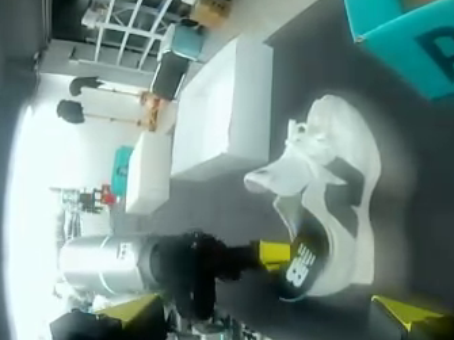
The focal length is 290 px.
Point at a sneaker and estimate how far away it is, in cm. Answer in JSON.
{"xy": [325, 174], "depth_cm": 35.7}
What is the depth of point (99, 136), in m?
4.030
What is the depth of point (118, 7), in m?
3.018
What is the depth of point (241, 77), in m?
0.564
